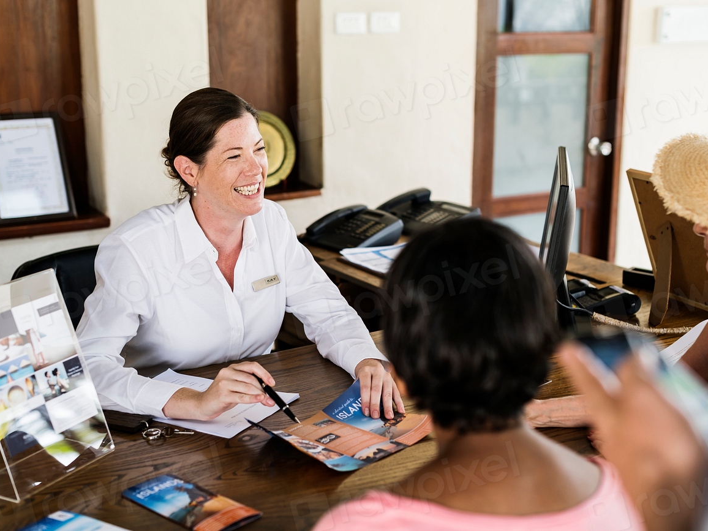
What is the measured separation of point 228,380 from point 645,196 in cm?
129

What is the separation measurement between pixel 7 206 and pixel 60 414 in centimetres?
184

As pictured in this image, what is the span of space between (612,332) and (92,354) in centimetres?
109

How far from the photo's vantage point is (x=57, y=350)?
1306 mm

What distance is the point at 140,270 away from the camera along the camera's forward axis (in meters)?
1.76

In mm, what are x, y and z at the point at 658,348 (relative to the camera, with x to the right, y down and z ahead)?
(715, 196, 1735)

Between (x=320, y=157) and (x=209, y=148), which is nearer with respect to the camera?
(x=209, y=148)

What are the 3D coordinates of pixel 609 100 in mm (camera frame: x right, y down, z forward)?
(1455, -941, 4203)

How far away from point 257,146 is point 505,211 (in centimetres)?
243

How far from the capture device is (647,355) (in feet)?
2.00

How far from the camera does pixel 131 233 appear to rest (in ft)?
5.88

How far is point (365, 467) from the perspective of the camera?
1.25 metres

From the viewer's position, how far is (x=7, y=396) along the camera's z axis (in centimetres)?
122

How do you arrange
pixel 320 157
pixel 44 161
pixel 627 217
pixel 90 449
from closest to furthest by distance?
pixel 90 449, pixel 44 161, pixel 320 157, pixel 627 217

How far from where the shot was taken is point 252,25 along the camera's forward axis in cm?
332

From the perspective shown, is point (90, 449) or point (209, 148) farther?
point (209, 148)

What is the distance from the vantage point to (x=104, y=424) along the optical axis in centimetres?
135

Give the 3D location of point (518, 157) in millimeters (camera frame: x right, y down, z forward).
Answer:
(907, -598, 4076)

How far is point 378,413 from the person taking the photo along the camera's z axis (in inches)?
57.1

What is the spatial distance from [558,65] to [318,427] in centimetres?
323

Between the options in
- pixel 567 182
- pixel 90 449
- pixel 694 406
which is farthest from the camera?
pixel 567 182

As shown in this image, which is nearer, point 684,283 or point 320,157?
point 684,283

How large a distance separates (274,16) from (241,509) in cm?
272
